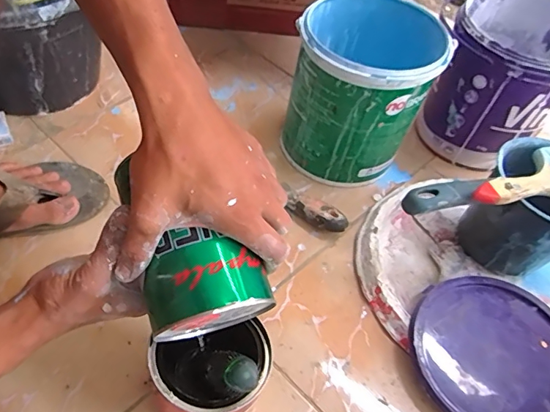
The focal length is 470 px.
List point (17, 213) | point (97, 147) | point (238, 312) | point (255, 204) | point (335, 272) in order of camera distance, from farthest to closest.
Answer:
point (97, 147), point (335, 272), point (17, 213), point (238, 312), point (255, 204)

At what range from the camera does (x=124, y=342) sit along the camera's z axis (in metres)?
0.493

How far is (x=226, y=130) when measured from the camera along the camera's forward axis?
0.325 m

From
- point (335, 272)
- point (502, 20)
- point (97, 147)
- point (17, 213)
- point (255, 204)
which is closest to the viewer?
point (255, 204)

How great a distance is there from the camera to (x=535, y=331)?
55.8cm

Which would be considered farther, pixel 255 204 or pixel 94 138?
pixel 94 138

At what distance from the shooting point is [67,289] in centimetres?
33.8

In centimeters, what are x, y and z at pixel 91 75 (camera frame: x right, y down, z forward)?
(-29.0, -20.5, 72.3)

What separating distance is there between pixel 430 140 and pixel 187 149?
0.559 metres

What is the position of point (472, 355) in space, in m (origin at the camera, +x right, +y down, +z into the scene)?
(0.214, 0.166, 0.528)

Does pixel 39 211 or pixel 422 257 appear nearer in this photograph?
pixel 39 211

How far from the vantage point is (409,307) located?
0.573m

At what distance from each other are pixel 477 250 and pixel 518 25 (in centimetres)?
36.9

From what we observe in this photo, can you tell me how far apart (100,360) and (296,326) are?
22.7cm

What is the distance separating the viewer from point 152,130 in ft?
0.983

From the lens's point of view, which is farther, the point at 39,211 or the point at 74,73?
the point at 74,73

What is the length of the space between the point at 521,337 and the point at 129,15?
52.3 cm

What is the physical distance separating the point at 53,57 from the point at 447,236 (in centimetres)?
58.7

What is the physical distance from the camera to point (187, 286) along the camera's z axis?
1.045 ft

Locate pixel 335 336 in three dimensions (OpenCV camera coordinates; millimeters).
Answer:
(68, 153, 542)

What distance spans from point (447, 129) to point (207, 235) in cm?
51.6

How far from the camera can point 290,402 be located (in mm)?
485

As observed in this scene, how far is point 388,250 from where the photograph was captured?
2.061ft
